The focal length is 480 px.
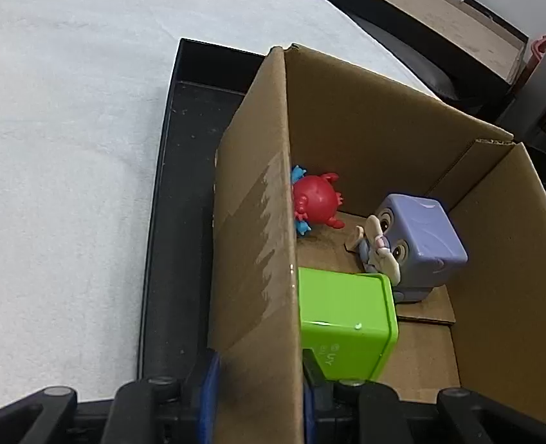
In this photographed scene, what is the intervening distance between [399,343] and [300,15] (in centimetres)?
35.6

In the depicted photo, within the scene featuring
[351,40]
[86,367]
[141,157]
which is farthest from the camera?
[351,40]

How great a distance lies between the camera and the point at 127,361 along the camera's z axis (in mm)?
203

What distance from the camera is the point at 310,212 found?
25.4cm

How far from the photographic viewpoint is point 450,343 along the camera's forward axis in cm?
26.8

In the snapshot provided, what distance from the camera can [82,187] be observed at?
0.821 feet

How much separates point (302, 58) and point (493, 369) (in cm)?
18.6

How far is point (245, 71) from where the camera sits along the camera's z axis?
0.332 metres

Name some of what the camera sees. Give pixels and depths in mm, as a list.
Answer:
- cardboard box [513,229]: 243 mm

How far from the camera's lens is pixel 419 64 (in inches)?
21.77

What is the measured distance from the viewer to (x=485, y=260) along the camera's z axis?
0.259 meters

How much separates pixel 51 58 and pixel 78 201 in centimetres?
13.6

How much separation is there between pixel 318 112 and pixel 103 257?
130 millimetres

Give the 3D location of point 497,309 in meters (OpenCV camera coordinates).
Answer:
(0.124, 0.047, 0.241)

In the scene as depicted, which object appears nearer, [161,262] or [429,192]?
[161,262]

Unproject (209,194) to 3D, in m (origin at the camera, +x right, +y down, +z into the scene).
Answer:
(-0.036, -0.016, 0.277)

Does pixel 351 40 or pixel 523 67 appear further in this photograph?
pixel 523 67

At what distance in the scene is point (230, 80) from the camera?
336 millimetres
